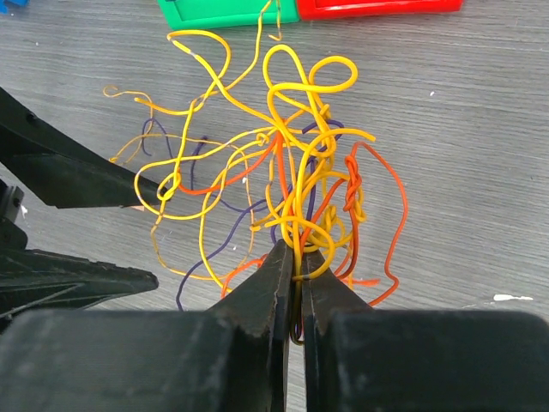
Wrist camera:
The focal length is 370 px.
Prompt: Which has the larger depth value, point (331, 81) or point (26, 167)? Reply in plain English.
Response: point (331, 81)

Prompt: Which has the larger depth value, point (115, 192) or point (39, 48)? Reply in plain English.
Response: point (39, 48)

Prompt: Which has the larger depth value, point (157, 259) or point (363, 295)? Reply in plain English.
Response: point (157, 259)

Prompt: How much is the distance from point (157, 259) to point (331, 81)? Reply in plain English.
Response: Estimated: 23.5 centimeters.

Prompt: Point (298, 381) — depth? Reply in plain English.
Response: Maybe 31.6 centimeters.

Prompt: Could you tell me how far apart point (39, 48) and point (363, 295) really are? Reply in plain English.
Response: roughly 44.4 centimeters

